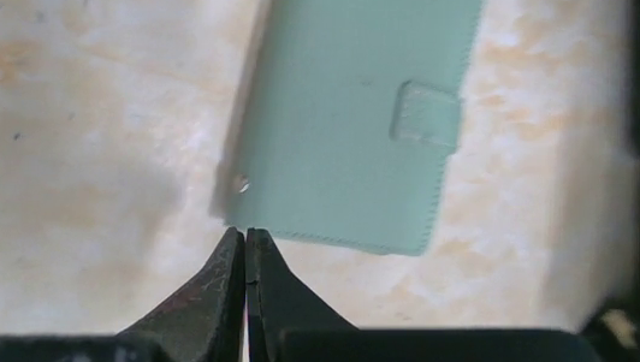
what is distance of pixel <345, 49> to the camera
7.5 inches
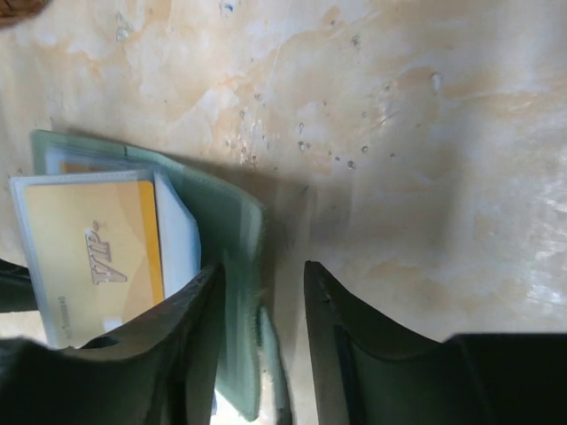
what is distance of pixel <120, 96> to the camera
7.3 inches
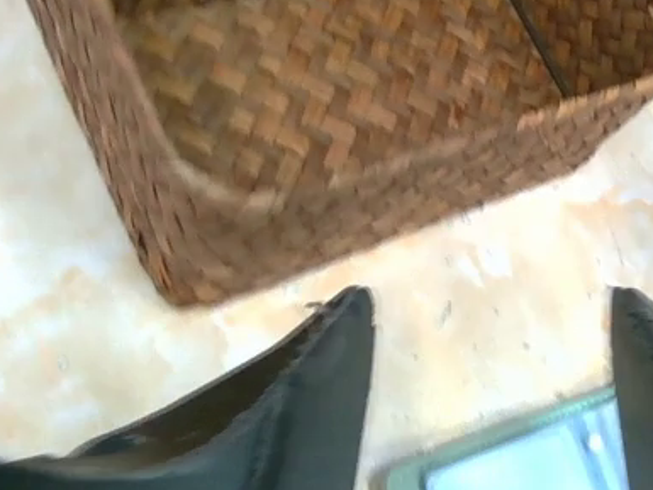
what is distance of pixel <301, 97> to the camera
11.0 inches
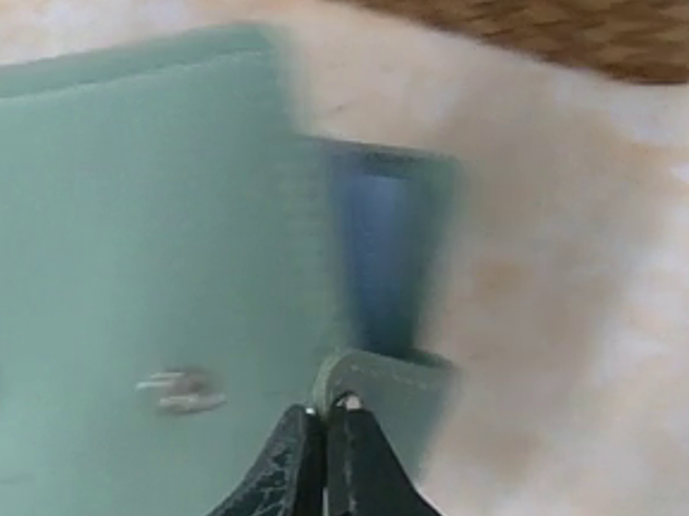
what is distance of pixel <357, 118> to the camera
12.4 inches
